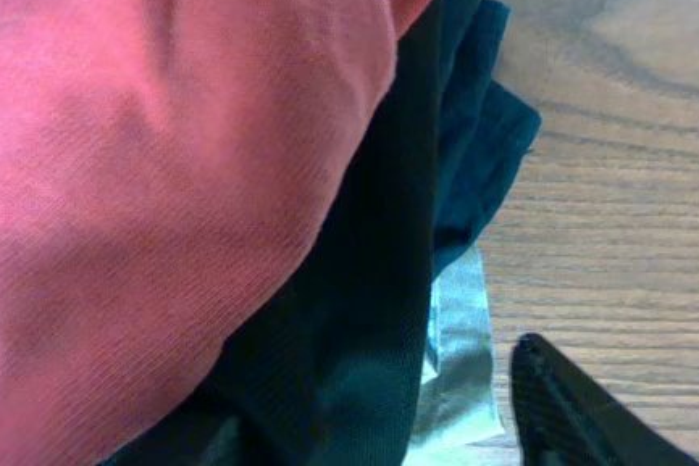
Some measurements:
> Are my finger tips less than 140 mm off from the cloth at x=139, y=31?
Yes.
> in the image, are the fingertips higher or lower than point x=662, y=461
Higher.
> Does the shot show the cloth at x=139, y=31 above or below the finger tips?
Above.
